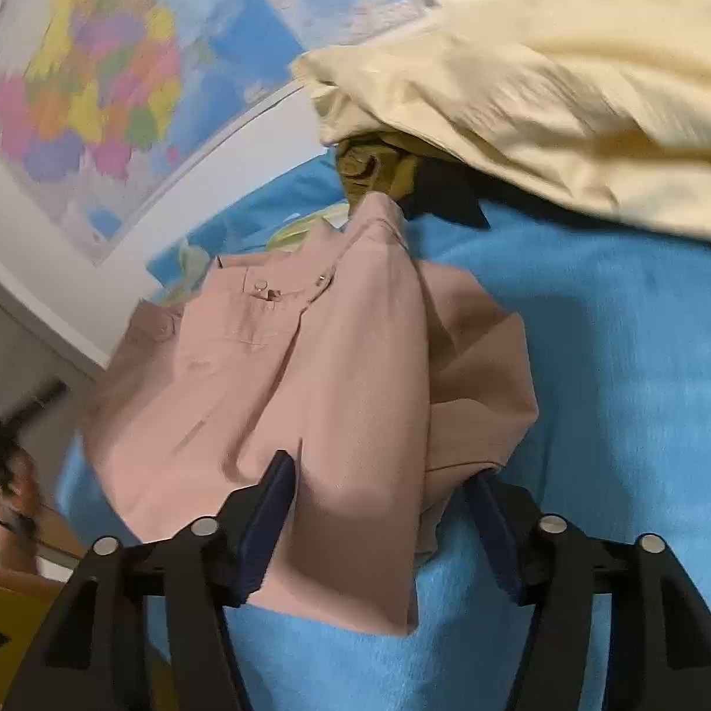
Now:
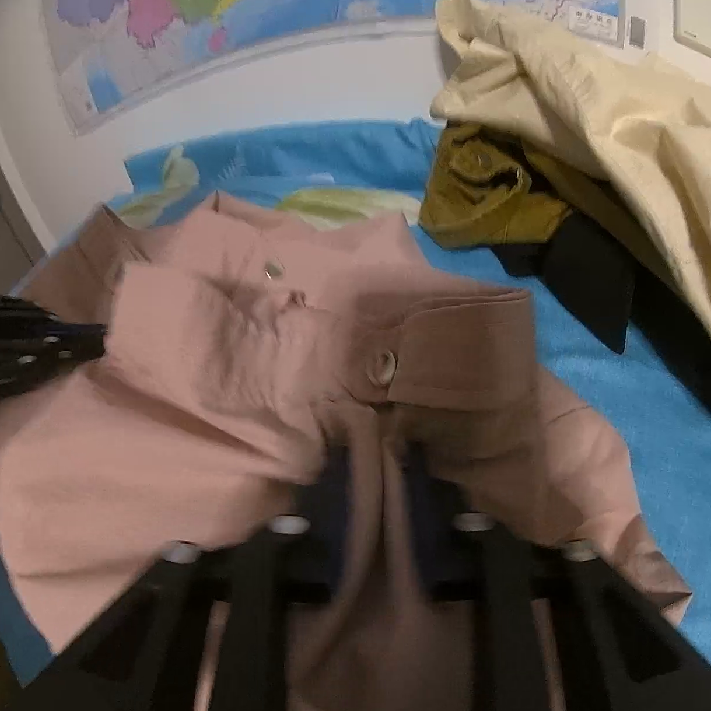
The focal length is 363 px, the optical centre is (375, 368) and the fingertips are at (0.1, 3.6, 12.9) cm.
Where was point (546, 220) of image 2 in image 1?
[409, 174]
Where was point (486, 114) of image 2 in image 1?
[345, 130]
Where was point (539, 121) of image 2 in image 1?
[368, 118]
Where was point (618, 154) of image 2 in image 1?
[399, 113]
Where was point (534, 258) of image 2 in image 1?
[414, 201]
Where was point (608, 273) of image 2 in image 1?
[451, 184]
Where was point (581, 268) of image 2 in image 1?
[437, 191]
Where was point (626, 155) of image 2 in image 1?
[405, 110]
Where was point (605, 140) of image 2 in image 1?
[390, 111]
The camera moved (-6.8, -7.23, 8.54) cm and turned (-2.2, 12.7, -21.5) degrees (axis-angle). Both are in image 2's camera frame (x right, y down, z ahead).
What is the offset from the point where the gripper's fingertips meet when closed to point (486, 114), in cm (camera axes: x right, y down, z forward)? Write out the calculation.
In image 1: (345, 130)
Lens distortion: too large to triangulate
Estimated depth: about 16.7 cm
Right of the camera: about 6.5 cm
Down from the camera: about -14.9 cm
Offset = (right, down, depth) - fingertips = (6.5, -14.9, 16.7) - (0.1, 3.6, 12.9) = (6.4, -18.5, 3.8) cm
Between the fingers? no
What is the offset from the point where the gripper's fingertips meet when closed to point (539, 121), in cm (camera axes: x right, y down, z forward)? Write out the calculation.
In image 1: (368, 118)
Lens distortion: too large to triangulate
Estimated depth: about 13.9 cm
Right of the camera: about 8.4 cm
Down from the camera: about -12.6 cm
Offset = (right, down, depth) - fingertips = (8.4, -12.6, 13.9) - (0.1, 3.6, 12.9) = (8.3, -16.2, 1.0) cm
Between the fingers? no
